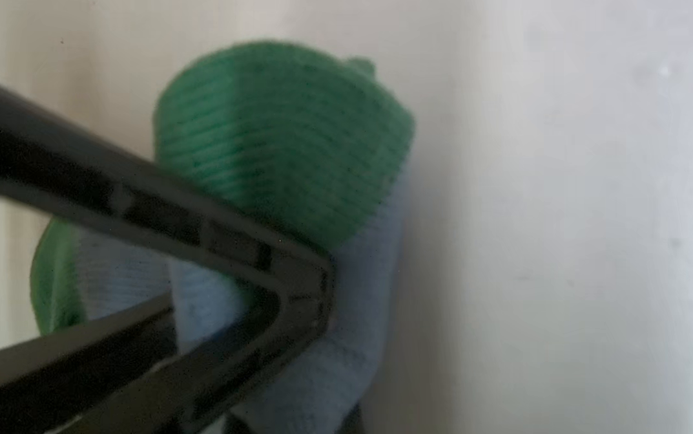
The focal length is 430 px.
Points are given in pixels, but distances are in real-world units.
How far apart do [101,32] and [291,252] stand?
11.5cm

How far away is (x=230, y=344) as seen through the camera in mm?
73

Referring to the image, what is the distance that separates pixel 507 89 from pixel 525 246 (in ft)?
0.095

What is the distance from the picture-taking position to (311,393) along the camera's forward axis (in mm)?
86

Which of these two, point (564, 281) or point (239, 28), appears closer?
point (564, 281)

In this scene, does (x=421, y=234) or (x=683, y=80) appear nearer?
(x=683, y=80)

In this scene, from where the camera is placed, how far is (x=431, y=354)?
4.02 inches

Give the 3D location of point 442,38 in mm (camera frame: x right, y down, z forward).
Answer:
(20, -35, 90)

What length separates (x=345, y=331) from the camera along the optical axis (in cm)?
9.2

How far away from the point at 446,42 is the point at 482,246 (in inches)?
1.57

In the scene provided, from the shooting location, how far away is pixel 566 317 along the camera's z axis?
8.9 centimetres

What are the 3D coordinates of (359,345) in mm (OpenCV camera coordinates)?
(2, 24, 94)

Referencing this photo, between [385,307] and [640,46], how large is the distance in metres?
0.065

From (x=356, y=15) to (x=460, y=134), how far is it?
3.5 cm

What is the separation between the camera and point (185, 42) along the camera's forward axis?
0.119 m

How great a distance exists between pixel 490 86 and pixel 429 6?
0.021 meters

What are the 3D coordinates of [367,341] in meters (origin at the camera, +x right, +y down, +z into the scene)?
(0.004, 0.024, 0.095)

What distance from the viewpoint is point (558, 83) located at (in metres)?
0.083

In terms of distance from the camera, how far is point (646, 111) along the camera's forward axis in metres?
0.079

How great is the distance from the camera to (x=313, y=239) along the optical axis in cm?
8.2
